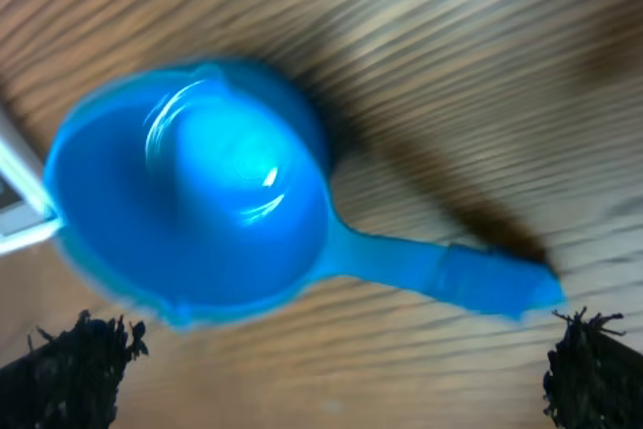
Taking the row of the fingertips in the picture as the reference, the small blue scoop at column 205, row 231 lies above it.
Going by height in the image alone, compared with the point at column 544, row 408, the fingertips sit higher.
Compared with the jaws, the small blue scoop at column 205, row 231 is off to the left.
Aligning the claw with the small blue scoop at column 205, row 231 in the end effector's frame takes 0.06 m to the left and 0.02 m down.
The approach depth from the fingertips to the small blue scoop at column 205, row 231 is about 0.08 m.
